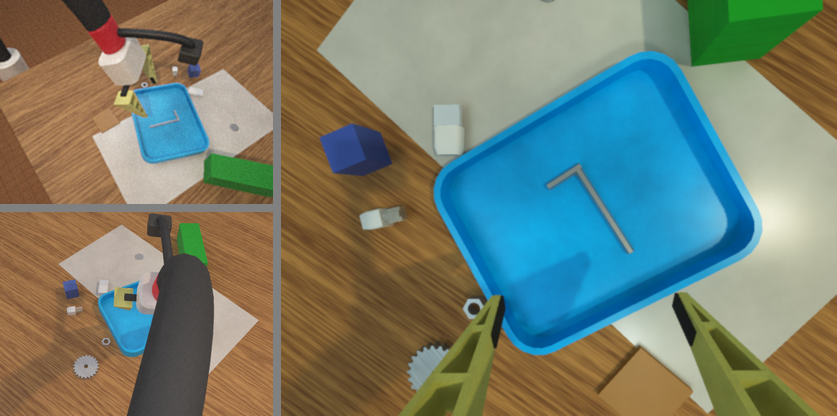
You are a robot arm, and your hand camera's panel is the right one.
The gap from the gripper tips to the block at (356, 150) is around 19.7 centimetres.
